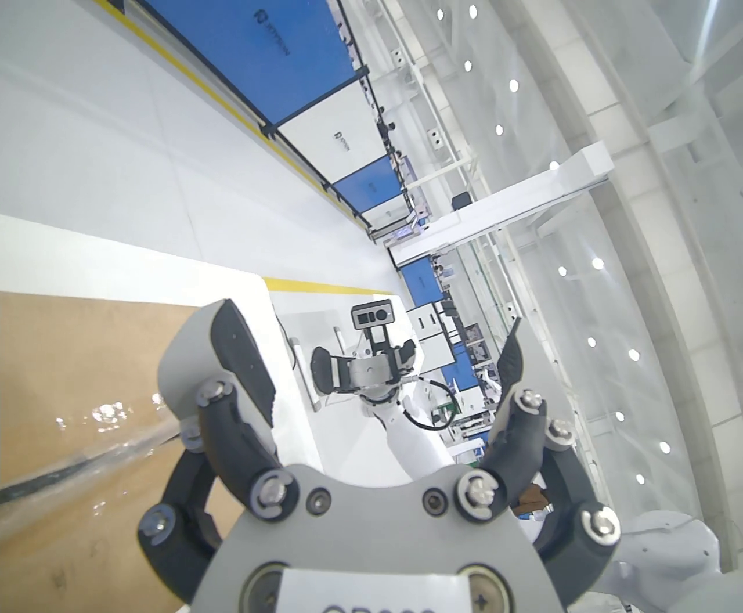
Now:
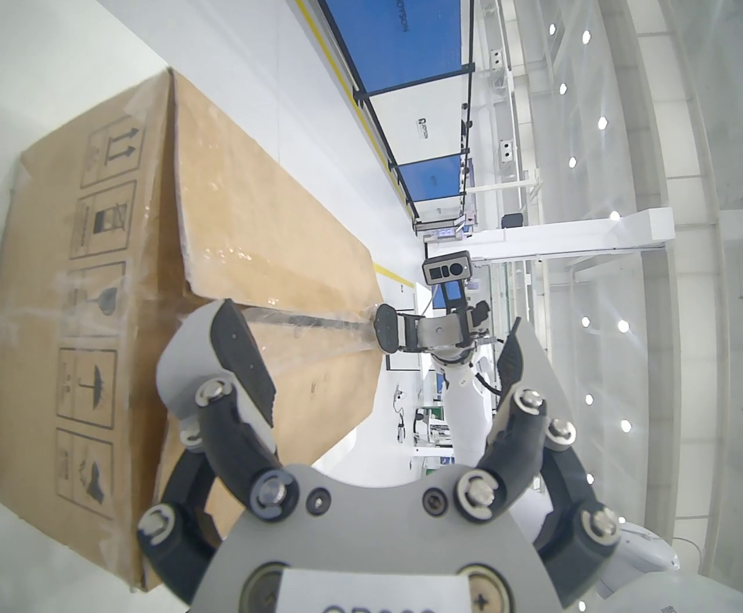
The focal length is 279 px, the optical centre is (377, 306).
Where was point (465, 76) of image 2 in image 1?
[362, 81]
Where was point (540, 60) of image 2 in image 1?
[438, 46]
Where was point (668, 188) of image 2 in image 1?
[593, 124]
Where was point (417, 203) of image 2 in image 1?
[364, 213]
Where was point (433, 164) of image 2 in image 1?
[367, 172]
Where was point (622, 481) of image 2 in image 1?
[651, 411]
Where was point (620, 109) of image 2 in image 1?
[525, 65]
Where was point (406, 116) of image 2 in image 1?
[320, 136]
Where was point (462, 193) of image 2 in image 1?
[403, 190]
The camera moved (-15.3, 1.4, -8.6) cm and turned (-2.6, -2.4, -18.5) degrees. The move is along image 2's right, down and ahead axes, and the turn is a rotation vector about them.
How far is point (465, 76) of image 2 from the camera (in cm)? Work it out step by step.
Same point in image 1: (362, 81)
Lens distortion: too large to triangulate
Depth by eye ~ 247.9 cm
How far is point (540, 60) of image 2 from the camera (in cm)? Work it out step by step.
Same point in image 1: (438, 46)
Lens distortion: too large to triangulate
Depth by eye ~ 559.1 cm
